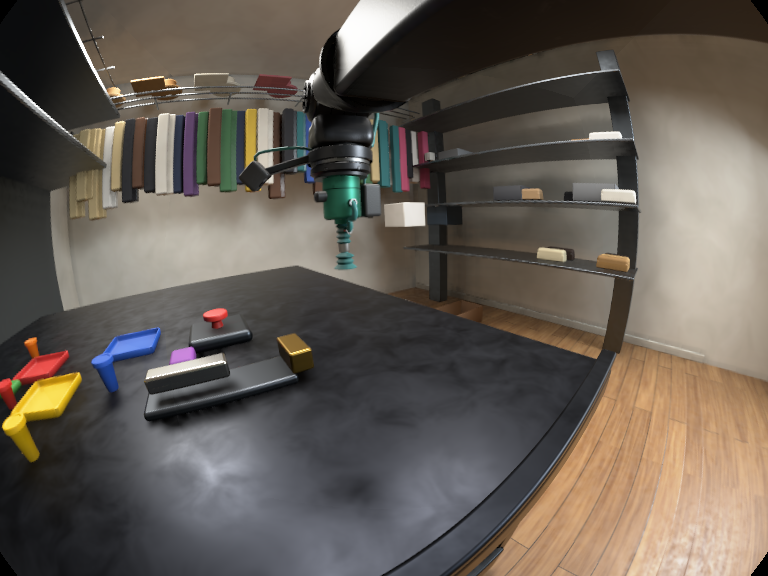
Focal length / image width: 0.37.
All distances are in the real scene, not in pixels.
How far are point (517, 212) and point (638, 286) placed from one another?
1.52 metres

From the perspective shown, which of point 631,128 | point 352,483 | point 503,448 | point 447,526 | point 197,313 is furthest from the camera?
point 631,128

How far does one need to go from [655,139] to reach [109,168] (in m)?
4.46

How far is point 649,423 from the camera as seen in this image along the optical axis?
976 millimetres

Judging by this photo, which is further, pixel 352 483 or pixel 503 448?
pixel 503 448

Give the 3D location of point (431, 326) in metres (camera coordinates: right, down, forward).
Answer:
(0.099, 0.080, 0.578)

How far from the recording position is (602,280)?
2.12 metres

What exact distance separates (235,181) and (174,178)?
51.0cm

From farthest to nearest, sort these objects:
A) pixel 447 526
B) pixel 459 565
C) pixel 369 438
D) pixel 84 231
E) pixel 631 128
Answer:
pixel 84 231 > pixel 631 128 > pixel 369 438 > pixel 447 526 > pixel 459 565

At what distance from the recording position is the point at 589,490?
75.6cm

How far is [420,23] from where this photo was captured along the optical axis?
7.4 centimetres

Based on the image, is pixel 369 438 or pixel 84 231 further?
pixel 84 231

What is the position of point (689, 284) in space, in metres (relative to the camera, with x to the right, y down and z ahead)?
(2.613, -0.030, 1.371)

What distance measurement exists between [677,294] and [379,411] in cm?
281.4

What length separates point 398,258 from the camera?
413.2cm

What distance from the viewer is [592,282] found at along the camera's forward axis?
221.2 centimetres

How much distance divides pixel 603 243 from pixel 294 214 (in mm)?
3316

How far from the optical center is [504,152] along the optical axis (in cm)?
203.9

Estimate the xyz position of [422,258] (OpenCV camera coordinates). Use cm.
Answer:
(58.0, -44.5, 419.3)

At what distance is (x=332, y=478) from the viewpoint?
0.22 metres

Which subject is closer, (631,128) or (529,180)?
(631,128)

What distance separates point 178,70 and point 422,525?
373.1 cm

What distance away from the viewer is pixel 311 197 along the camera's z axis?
3191 mm
